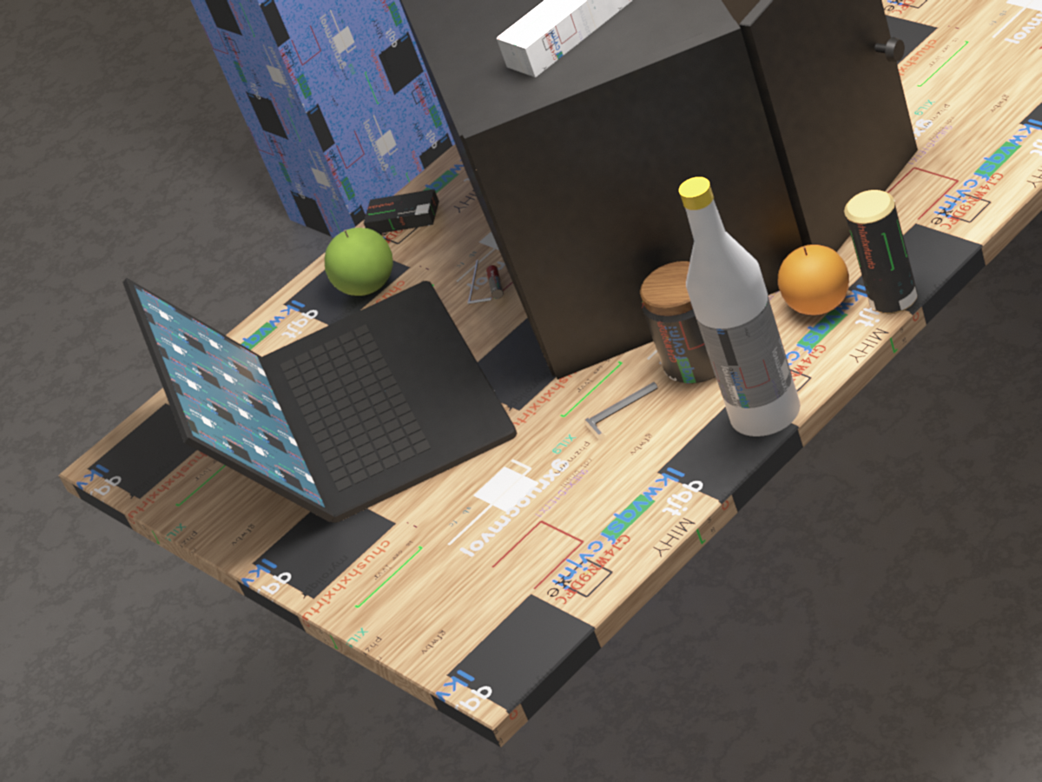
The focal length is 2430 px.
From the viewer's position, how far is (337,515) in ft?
8.59

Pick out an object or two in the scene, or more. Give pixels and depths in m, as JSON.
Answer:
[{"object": "hex key", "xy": [616, 408], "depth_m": 2.620}, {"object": "box", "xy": [402, 211], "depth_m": 2.998}]

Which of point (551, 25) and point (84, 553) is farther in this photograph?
point (84, 553)

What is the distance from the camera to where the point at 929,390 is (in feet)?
11.43

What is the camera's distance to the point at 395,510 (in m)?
2.61

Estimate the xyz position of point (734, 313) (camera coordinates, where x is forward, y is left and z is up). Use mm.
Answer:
(2422, -213, 78)

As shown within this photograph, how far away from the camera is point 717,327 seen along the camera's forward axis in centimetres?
243.7

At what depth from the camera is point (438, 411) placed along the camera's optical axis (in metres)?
2.70

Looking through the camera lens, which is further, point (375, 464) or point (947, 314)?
point (947, 314)

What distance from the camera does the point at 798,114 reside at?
102.08 inches

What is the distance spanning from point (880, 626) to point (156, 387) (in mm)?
1426

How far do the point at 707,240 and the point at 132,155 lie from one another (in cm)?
245.2

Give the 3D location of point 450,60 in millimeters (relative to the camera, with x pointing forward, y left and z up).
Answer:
(2612, 76, 355)

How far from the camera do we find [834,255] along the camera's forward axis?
2.62 metres

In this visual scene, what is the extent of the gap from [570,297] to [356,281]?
352mm

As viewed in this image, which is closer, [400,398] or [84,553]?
[400,398]

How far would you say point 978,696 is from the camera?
303.7cm

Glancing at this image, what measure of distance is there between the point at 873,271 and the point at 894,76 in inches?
11.18
